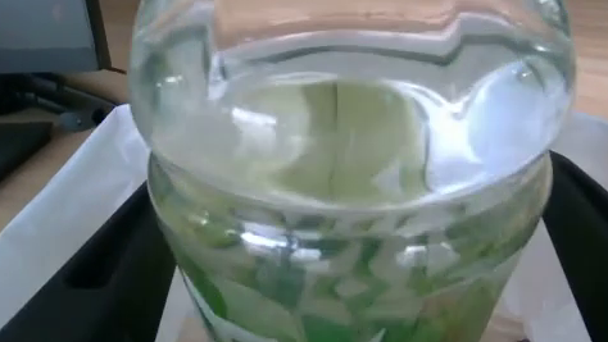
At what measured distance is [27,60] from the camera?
299 mm

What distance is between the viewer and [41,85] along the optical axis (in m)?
0.483

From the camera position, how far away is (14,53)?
0.977 ft

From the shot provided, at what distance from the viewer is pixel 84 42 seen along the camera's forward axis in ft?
0.955

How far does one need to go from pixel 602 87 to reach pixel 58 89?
0.525 m

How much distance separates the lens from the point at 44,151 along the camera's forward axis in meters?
0.424

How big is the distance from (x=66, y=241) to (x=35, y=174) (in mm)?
310

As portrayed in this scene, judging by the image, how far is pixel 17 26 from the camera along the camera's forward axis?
0.291 m

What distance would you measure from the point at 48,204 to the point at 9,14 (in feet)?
0.761

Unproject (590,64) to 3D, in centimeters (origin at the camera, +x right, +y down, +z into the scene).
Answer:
(21.3, -7.9, 29.7)

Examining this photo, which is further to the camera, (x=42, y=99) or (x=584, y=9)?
(x=42, y=99)

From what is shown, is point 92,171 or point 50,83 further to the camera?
point 50,83

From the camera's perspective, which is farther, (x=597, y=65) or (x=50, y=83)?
(x=50, y=83)

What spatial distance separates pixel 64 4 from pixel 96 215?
0.212 metres

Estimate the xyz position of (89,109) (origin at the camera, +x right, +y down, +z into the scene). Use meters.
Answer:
(-0.224, -0.065, 0.461)

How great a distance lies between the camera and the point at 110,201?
13.7 centimetres

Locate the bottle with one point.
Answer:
(352,140)

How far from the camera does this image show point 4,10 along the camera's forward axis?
0.946 ft
